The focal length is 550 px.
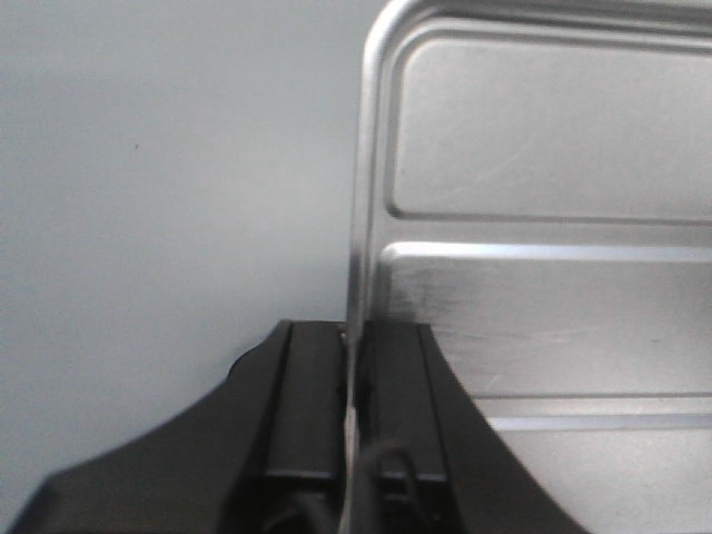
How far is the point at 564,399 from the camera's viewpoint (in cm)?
15.3

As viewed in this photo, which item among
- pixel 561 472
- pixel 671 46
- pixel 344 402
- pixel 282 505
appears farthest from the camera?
pixel 561 472

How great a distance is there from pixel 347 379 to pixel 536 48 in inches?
3.15

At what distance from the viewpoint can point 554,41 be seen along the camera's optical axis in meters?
0.117

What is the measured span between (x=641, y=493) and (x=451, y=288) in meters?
0.088

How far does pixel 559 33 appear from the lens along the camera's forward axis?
0.117 meters

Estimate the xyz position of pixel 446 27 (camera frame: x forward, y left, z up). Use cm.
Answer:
(11.4, -2.1, 4.4)

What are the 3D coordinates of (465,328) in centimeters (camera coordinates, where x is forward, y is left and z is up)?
(14.5, -3.2, -2.3)

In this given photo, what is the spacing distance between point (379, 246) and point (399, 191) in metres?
0.017

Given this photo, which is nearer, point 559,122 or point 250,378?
point 250,378

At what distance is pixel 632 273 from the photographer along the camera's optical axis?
0.143 m

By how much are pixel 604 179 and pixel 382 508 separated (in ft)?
0.337

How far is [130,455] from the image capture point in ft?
0.216

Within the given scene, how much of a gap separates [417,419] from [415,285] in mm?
61

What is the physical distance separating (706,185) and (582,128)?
0.037 metres

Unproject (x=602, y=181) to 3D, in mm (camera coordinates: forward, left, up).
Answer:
(137, -64, 15)

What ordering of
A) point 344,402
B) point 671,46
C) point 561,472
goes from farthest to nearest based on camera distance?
point 561,472
point 671,46
point 344,402

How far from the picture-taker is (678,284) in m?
0.145

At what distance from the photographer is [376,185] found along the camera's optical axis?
11.9 centimetres

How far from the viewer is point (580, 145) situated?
0.438ft

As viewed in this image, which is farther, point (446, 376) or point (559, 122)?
point (559, 122)

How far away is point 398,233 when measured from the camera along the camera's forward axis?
137 millimetres

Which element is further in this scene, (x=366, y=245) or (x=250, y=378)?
(x=366, y=245)
